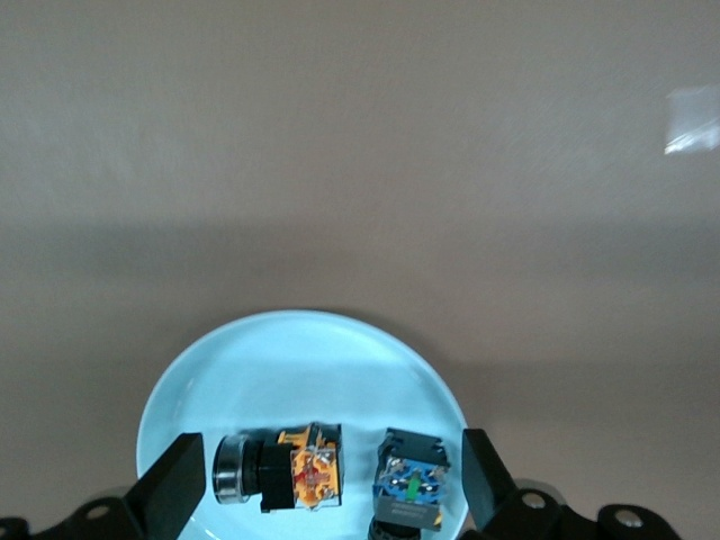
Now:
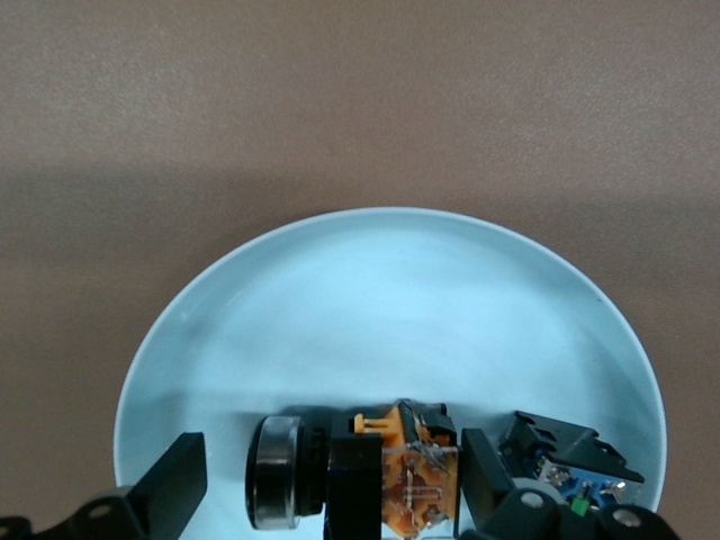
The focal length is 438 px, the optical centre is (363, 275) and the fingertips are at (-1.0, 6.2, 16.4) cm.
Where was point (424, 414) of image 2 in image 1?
[325, 431]
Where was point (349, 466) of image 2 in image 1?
[271, 462]
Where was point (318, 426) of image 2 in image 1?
[257, 439]
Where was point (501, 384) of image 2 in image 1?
[377, 412]
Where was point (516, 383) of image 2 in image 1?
[386, 411]
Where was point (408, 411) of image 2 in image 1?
[315, 429]
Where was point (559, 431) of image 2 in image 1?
[410, 438]
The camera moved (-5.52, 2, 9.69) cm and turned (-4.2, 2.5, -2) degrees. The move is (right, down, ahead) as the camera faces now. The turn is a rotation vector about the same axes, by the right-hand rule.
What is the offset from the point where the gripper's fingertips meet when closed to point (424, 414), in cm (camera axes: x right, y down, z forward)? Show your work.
Match in image 1: (325, 431)
Lens distortion: small
Without the rotation = (325, 431) rotated by (4.2, -2.5, 2) degrees = (302, 395)
Shift in x = 302 - 424 = -122 px
Pixels from centre = 302 - 363 = -61 px
Depth = (focal length × move right - pixels from centre × move ahead) / shift = (438 × (-5.52) - (-61) × 9.69) / (-122) = (-2417.76 - (-591.09)) / (-122) = -1826.67 / (-122) = 15.0 cm
Right of the camera = (x - centre x) × depth / focal length = (424 - 363) × 15.0 / 438 = 2.1 cm
Down from the camera = (y - centre y) × depth / focal length = (414 - 275) × 15.0 / 438 = 4.8 cm
From the fingertips = (right, down, depth) - fingertips = (2.1, 4.8, 15.0) - (-1.0, 6.2, 16.4) = (3.1, -1.4, -1.4) cm
Between the fingers? maybe
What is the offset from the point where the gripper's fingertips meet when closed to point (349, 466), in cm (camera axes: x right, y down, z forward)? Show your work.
Match in image 1: (271, 462)
Lens distortion: small
Without the rotation = (271, 462) rotated by (4.2, -2.5, 2) degrees = (248, 423)
Shift in x = 248 - 349 = -101 px
Pixels from centre = 248 - 363 = -115 px
Depth = (focal length × move right - pixels from centre × move ahead) / shift = (438 × (-5.52) - (-115) × 9.69) / (-101) = (-2417.76 - (-1114.35)) / (-101) = -1303.41 / (-101) = 12.9 cm
Right of the camera = (x - centre x) × depth / focal length = (349 - 363) × 12.9 / 438 = -0.4 cm
Down from the camera = (y - centre y) × depth / focal length = (466 - 275) × 12.9 / 438 = 5.6 cm
From the fingertips = (right, down, depth) - fingertips = (-0.4, 5.6, 12.9) - (-1.0, 6.2, 16.4) = (0.6, -0.6, -3.5) cm
Between the fingers? maybe
